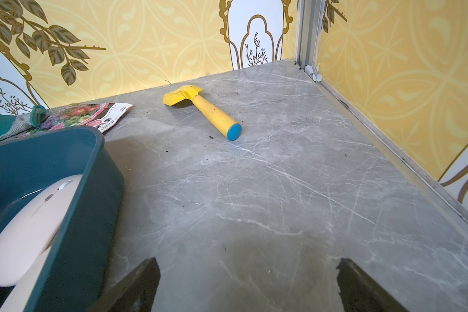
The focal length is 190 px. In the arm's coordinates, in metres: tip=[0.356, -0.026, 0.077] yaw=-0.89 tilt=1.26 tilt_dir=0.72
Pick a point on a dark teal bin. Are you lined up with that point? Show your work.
Dark teal bin: at (24, 155)
Where the gripper would land, going straight down: (251, 301)
Offset right in the picture ≈ -0.248 m
Offset up in the picture ≈ 0.120 m
Picture right, in the arm's axes = (cos(yaw), sin(yaw)) = (cos(-0.89), sin(-0.89)) = (0.629, -0.777)
Picture up, in the arm's axes = (-sin(yaw), cos(yaw)) = (0.777, 0.629)
Move = offset right · picture right + offset up · picture up = -0.248 · (0.629, -0.777) + 0.120 · (0.777, 0.629) = (-0.063, 0.268) m
Target = tip + move = (0.356, -0.026) + (-0.063, 0.268) = (0.293, 0.242) m
Distance to move = √((-0.063)² + 0.268²) = 0.275 m
Lined up (within 0.02 m)? 0.275 ≥ 0.02, so no
